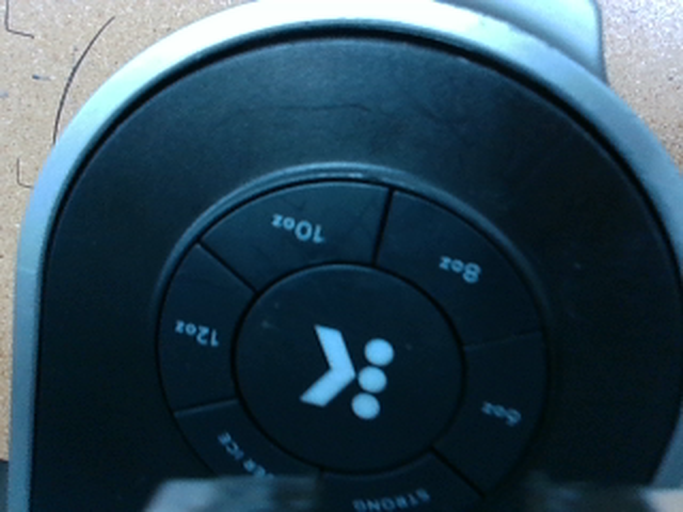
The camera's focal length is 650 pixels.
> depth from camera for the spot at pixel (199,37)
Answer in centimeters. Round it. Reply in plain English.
I'd say 10 cm.
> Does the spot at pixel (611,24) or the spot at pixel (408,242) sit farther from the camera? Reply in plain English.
My answer is the spot at pixel (611,24).
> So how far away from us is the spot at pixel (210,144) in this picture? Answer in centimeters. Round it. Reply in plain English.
Roughly 10 cm.
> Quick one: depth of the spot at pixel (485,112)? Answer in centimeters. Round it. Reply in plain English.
The camera is 9 cm from the spot at pixel (485,112).
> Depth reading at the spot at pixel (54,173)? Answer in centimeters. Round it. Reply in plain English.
It's roughly 11 cm from the lens.
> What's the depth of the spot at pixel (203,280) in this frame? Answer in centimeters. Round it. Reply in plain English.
11 cm.
